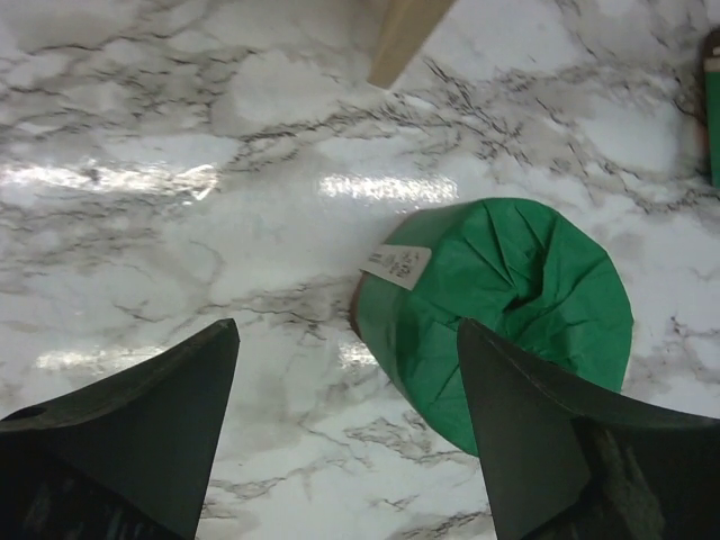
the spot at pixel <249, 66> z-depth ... 26.3 centimeters
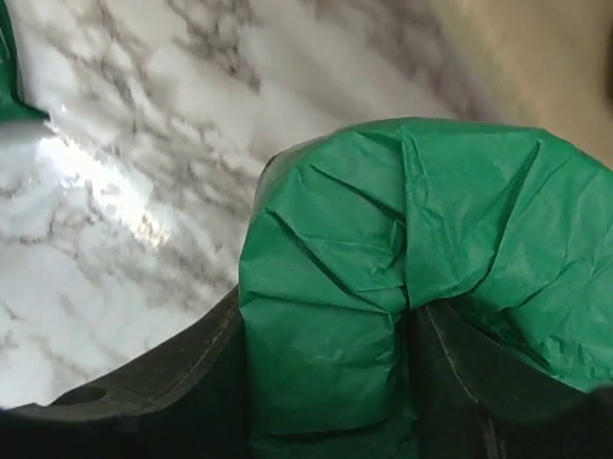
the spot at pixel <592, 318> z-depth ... 11.9 centimeters
